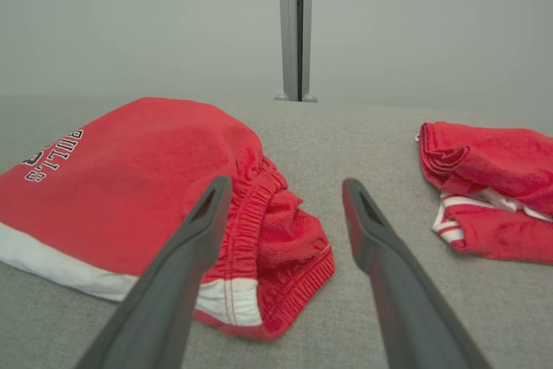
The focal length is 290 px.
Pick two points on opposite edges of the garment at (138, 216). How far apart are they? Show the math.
Real size ≈ 16.1 cm
Opposite edges: (115, 299), (173, 99)
Size in the image = √((173 − 115)² + (299 − 99)²) = 208 px
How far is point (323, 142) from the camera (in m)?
0.314
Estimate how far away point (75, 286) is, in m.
0.182
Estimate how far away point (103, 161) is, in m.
0.209
